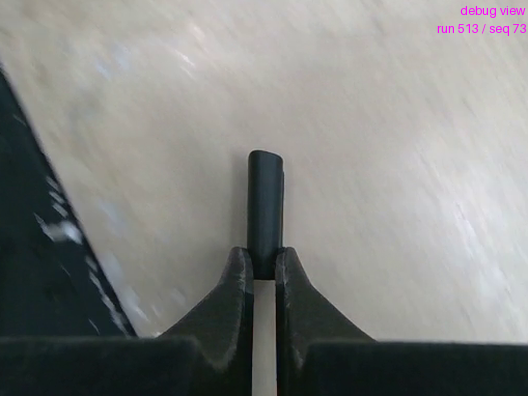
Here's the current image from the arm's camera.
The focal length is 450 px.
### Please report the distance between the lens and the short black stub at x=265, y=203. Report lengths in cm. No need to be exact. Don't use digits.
fifteen centimetres

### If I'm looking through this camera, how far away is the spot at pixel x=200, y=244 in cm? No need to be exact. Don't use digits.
sixteen centimetres

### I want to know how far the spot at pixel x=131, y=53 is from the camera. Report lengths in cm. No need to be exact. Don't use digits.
sixteen centimetres

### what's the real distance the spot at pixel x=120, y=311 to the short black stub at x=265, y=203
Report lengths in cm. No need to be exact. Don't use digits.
six centimetres

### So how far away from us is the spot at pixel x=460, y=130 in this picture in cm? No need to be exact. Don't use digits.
sixteen centimetres

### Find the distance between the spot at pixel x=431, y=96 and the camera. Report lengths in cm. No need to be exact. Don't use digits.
sixteen centimetres

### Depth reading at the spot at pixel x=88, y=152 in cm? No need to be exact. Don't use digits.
sixteen centimetres

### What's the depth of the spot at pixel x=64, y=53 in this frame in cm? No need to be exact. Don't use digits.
sixteen centimetres

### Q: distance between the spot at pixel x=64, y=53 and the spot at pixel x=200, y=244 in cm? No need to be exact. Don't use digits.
eight centimetres

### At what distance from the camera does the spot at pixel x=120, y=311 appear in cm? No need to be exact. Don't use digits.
fifteen centimetres

